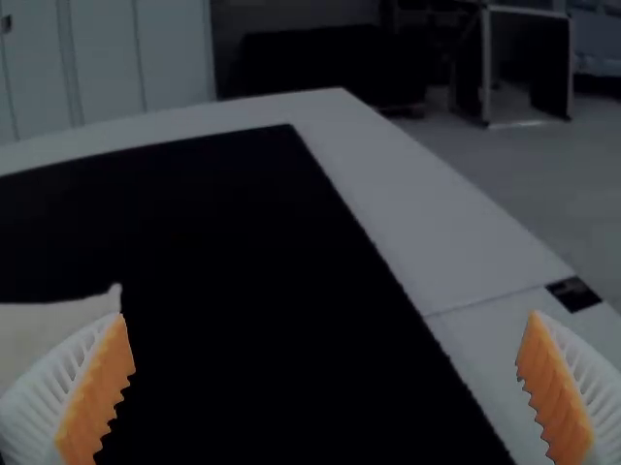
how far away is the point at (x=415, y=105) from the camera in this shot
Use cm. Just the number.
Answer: 339.3
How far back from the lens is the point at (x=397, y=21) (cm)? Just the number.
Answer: 362.2
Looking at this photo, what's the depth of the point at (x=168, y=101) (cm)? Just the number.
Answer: 337.8
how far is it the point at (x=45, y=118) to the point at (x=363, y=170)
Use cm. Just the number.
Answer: 320.6
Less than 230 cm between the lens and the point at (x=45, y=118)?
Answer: no
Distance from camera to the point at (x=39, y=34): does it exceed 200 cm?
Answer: yes
